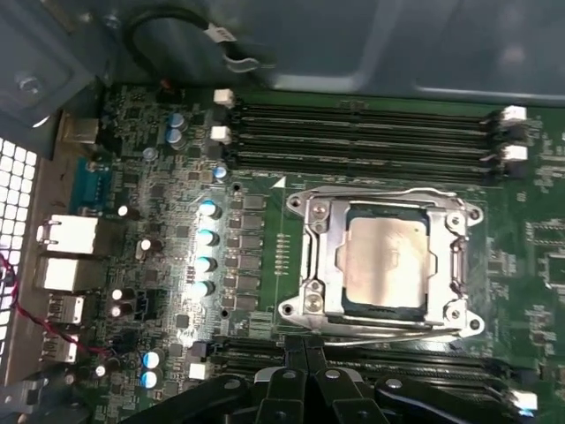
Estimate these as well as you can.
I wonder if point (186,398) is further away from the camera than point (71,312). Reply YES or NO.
NO
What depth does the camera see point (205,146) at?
~183 mm
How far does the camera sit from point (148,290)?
~179 mm
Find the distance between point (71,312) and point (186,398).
~104 mm
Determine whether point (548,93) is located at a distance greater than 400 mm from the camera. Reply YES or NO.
NO
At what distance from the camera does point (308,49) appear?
~166 mm
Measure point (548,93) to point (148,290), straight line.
~232 mm
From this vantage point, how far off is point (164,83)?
~182 mm
